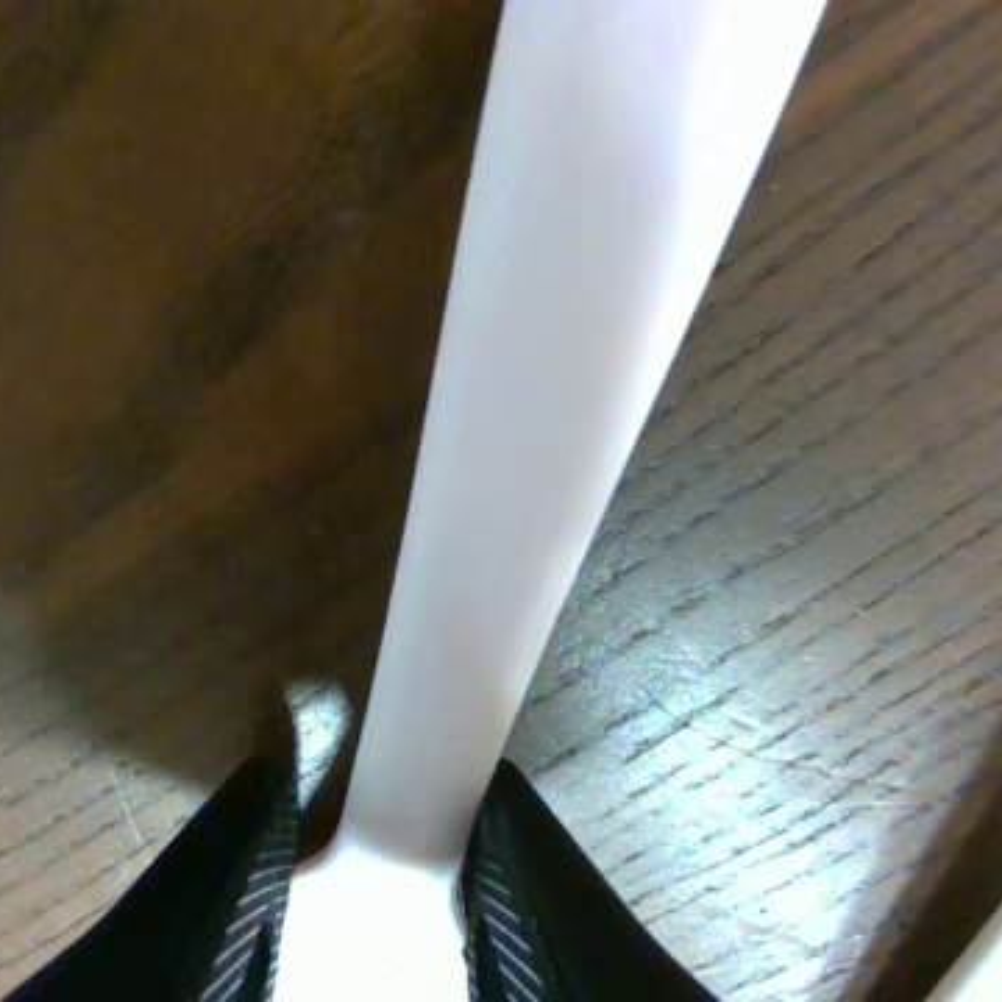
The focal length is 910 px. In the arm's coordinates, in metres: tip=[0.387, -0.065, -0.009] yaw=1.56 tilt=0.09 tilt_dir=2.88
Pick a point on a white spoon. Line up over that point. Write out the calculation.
White spoon: at (638, 84)
Going straight down, the gripper lands at: (371, 828)
Error right in the picture ~ 0.019 m
Error up in the picture ~ 0.072 m
Picture right, in the arm's axes = (cos(yaw), sin(yaw)) = (cos(1.56), sin(1.56)) = (0.011, 1.000)
Picture up, in the arm's axes = (-sin(yaw), cos(yaw)) = (-1.000, 0.011)
Move = error right * picture right + error up * picture up = 0.019 * (0.011, 1.000) + 0.072 * (-1.000, 0.011) = (-0.072, 0.020) m
Target = tip + move = (0.387, -0.065) + (-0.072, 0.020) = (0.315, -0.045) m
Length of the move = sqrt((-0.072)**2 + 0.020**2) = 0.075 m
Lined up before the move (within 0.02 m)? 0.075 >= 0.02, so no
